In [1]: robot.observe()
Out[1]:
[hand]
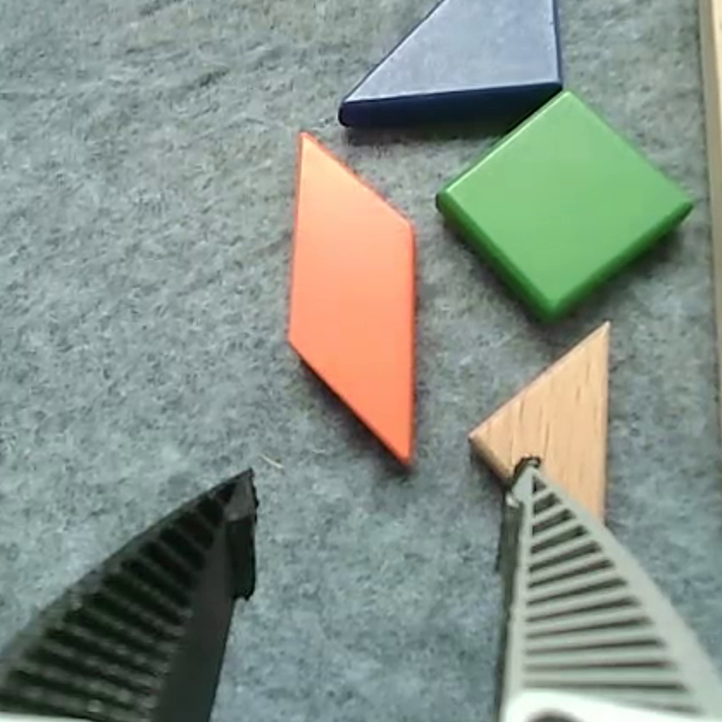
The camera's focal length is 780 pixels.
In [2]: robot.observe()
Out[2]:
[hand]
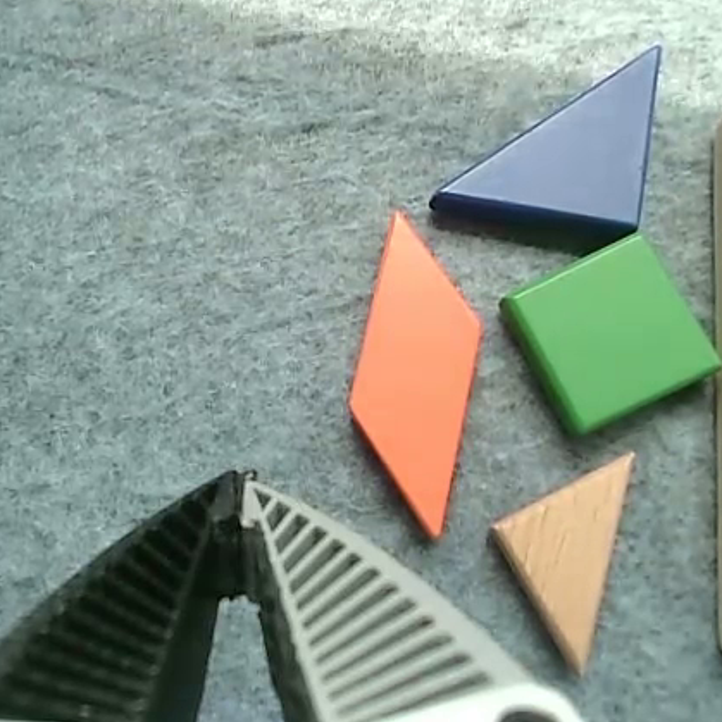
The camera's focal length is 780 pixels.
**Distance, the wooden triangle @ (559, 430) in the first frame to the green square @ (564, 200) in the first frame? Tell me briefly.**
It's about 4.6 cm.

